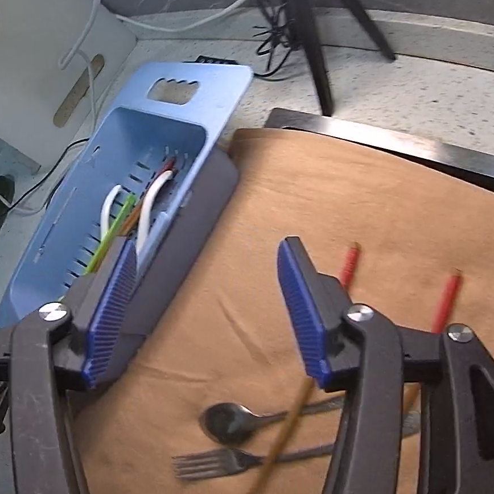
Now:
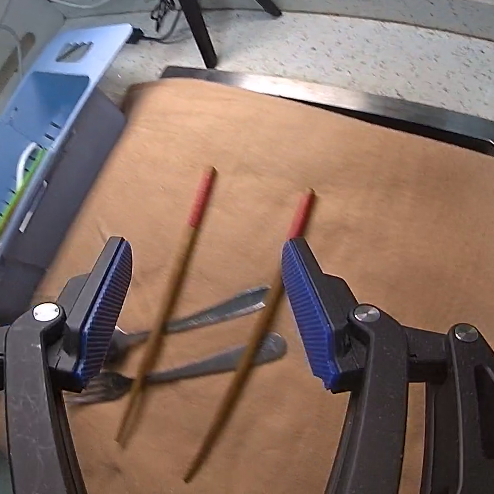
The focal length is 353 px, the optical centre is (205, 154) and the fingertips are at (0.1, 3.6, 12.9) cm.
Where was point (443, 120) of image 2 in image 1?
out of view
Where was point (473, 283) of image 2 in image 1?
out of view
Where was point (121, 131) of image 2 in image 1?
[236, 188]
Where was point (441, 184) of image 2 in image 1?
out of view
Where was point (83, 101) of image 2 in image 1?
[204, 157]
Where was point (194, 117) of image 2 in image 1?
[330, 182]
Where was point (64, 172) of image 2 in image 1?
[177, 235]
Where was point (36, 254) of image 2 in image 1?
[139, 321]
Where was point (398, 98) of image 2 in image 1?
out of view
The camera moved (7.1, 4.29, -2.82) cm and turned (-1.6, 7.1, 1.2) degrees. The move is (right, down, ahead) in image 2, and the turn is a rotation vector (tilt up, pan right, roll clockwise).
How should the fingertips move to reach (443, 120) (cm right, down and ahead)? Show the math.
Match in image 1: out of view, so can't triangulate
Depth by eye ≈ 23.8 cm
Right of the camera ≈ 19.2 cm
Down from the camera ≈ -2.7 cm
Offset = (right, down, depth) − fingertips = (19.2, -2.7, 23.8) − (0.1, 3.6, 12.9) = (19.1, -6.3, 10.9) cm
Between the fingers? no
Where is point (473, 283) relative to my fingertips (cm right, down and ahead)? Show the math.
Match in image 1: out of view, so can't triangulate
Depth by eye ≈ 14.9 cm
Right of the camera ≈ 15.4 cm
Down from the camera ≈ 7.4 cm
Offset = (right, down, depth) − fingertips = (15.4, 7.4, 14.9) − (0.1, 3.6, 12.9) = (15.3, 3.8, 2.0) cm
Between the fingers? no
